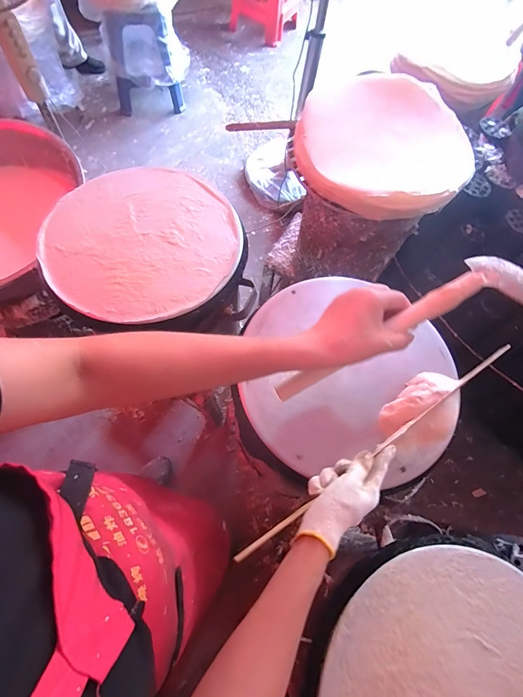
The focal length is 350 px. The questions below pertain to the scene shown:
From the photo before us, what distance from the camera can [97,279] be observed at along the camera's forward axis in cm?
63.2

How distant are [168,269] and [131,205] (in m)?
0.172

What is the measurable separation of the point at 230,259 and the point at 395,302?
381 mm

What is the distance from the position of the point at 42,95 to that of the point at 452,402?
1329 millimetres

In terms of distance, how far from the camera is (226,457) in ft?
4.376

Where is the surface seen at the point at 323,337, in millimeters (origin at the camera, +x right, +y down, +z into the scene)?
(60, -10, 334)

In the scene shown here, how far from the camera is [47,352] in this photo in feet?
0.897

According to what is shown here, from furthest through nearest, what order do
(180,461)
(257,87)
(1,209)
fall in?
(257,87), (180,461), (1,209)

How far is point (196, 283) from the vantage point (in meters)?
0.643

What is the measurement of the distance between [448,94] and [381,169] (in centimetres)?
73.7

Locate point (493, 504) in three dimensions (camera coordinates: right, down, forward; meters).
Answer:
(0.912, 0.616, 1.368)

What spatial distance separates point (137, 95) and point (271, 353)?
228.4 centimetres

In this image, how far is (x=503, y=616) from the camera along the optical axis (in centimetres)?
46.0

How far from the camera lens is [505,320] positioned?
999 mm

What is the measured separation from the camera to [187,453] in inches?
52.26

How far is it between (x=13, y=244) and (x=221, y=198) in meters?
0.582

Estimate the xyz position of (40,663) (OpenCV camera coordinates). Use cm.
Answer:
(-12.1, 17.3, 19.1)

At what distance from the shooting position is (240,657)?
13.16 inches

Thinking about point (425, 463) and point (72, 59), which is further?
point (72, 59)

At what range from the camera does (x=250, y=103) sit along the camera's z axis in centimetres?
220.9

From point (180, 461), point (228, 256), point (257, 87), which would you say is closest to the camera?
point (228, 256)

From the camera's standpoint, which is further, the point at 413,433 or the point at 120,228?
the point at 120,228

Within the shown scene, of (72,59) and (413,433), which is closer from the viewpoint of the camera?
(413,433)
